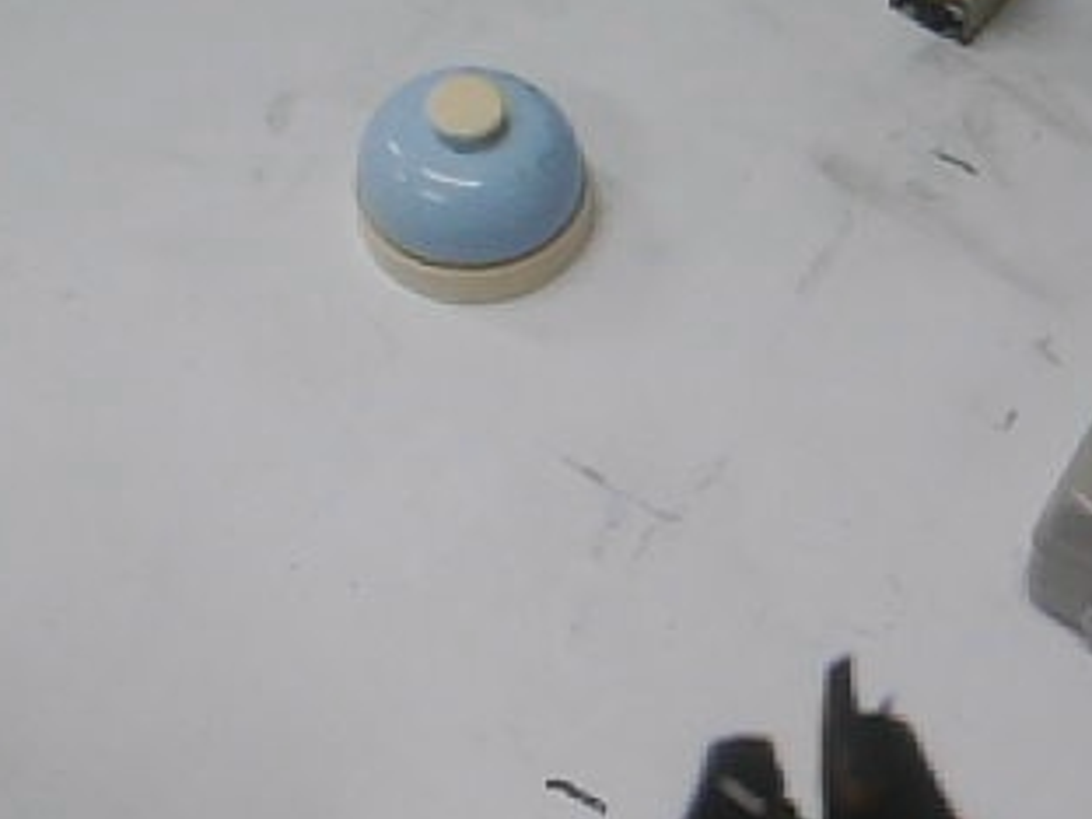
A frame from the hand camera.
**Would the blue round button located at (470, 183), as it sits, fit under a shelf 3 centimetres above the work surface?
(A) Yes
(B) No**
B

